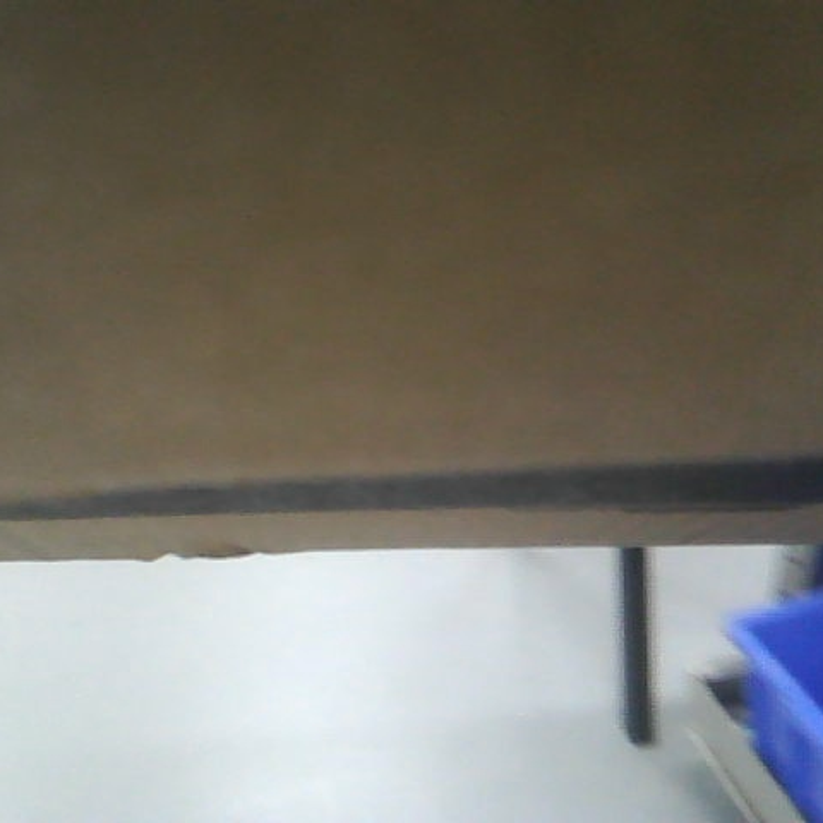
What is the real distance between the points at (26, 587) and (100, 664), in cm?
29.7
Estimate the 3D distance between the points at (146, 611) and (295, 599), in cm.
27.1
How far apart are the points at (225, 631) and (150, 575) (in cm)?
24.1
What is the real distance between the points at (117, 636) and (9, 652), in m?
0.180
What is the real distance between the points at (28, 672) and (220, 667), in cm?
31.7
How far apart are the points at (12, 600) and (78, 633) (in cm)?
17.1
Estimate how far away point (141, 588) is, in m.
1.594
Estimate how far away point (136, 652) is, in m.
1.429
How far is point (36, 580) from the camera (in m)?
1.612
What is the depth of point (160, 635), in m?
1.482
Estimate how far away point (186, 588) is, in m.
1.583
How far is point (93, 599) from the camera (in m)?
1.562
